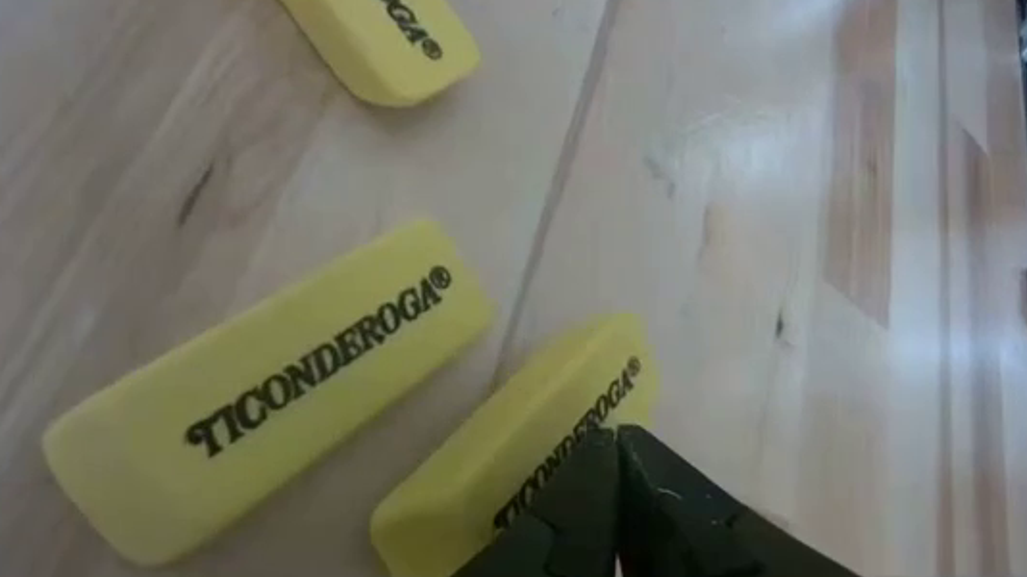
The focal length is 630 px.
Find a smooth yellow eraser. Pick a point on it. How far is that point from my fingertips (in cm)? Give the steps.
Where the fingertips would meet: at (618, 452), depth ≈ 11.0 cm
Smooth yellow eraser: at (191, 439), depth ≈ 7.3 cm
Forward = object depth − fingertip depth = 7.3 − 11.0 = -3.7 cm
Right of the fingertips ≈ -5.3 cm
Down from the fingertips ≈ -0.8 cm
Straight-line distance = √(forward² + right² + down²) = √((-3.7)² + (-5.3)² + (-0.8)²) = 6.5 cm
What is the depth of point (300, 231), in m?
0.093
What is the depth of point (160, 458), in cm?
7.1
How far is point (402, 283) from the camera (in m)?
0.093
